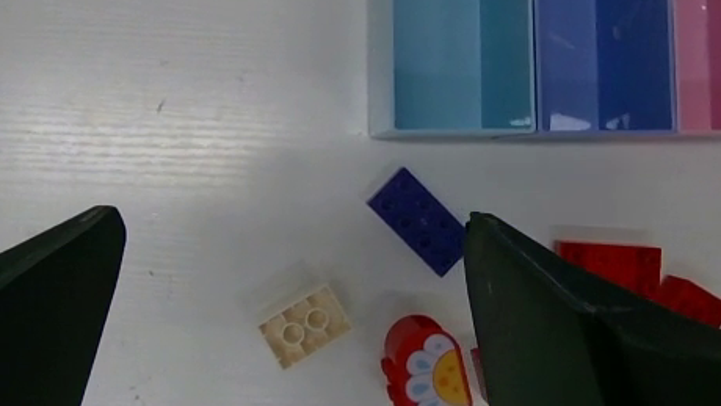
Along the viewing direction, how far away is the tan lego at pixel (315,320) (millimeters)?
350 millimeters.

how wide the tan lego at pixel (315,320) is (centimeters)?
2.8 centimeters.

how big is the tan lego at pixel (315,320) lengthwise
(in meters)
0.045 meters.

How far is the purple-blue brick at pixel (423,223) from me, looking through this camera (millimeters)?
365 millimeters.

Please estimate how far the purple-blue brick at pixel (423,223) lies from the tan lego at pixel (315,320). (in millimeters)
85 millimeters.

